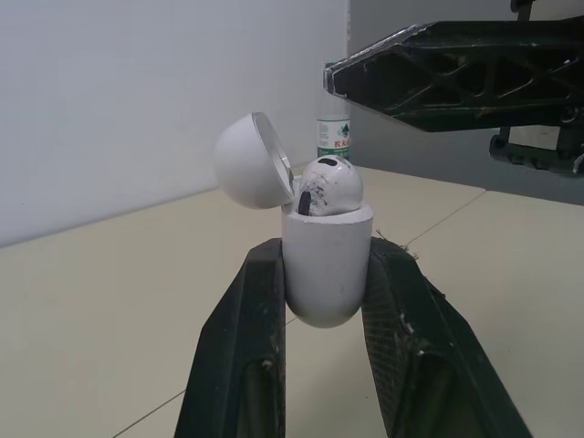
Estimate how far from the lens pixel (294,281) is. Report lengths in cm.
around 8.1 centimetres
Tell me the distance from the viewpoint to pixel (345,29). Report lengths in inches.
around 36.9 inches
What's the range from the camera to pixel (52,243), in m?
around 0.516 metres
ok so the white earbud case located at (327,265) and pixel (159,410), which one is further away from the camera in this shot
pixel (159,410)
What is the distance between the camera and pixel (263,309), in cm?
around 6.5 centimetres
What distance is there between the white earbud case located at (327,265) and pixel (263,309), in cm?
around 1.9 centimetres
